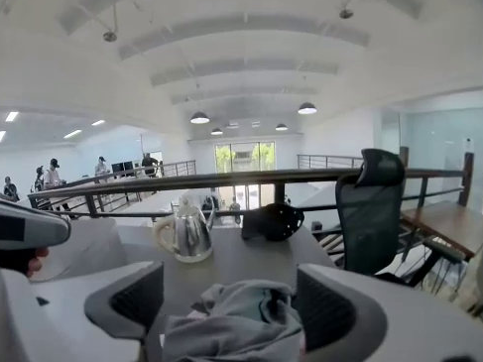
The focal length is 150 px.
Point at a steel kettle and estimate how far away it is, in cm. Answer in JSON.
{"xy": [191, 244], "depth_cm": 50.1}
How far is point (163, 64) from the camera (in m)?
3.030
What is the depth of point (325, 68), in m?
3.232
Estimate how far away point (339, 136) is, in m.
4.128
